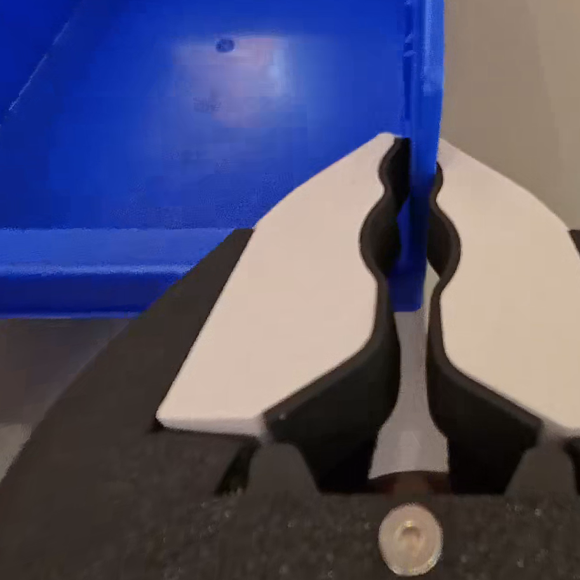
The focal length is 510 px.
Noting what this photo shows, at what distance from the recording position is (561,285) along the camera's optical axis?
0.076m

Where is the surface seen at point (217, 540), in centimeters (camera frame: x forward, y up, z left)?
(5.8, -2.3, 0.5)

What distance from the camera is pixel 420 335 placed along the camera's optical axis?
204 mm

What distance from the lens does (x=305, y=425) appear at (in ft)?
0.233

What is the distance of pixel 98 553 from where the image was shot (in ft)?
0.209

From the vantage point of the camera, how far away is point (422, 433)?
0.635ft

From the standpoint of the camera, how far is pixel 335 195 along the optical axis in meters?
0.102

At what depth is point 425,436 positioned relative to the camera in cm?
19.3

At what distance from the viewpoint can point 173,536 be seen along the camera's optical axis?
59mm

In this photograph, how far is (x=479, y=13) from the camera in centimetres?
24.6
